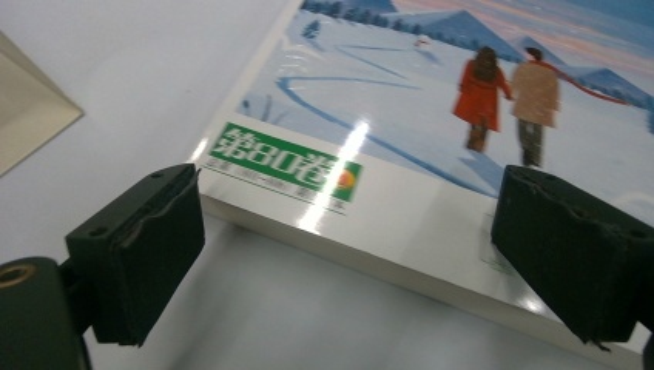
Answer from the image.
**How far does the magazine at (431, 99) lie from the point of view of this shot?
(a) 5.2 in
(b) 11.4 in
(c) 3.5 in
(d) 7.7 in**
a

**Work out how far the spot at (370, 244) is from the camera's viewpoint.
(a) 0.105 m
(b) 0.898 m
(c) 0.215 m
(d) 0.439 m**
a

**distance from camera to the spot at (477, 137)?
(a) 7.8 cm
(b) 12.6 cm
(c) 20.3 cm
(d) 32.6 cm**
b

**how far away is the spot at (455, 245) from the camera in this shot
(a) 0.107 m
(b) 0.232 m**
a

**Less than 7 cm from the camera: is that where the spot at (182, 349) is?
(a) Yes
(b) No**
b

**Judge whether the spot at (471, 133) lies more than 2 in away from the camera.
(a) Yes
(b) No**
a

